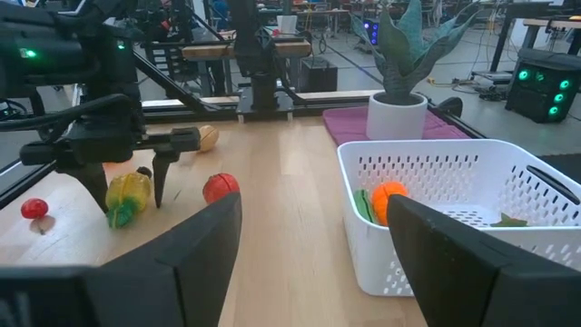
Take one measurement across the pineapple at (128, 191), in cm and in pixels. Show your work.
Real span: about 6.1 cm
Edges: (128, 173), (128, 222)
Span in the image = 222 - 173 = 49 px
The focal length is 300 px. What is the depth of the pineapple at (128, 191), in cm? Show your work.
Depth = focal length * real span / span in the image = 300 * 6.1 / 49 = 37.3 cm
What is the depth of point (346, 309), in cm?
25.1
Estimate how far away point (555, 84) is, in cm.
265.4
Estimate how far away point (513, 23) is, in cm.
340.0
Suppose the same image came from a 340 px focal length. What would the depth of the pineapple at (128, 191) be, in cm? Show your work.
Depth = focal length * real span / span in the image = 340 * 6.1 / 49 = 42.3 cm
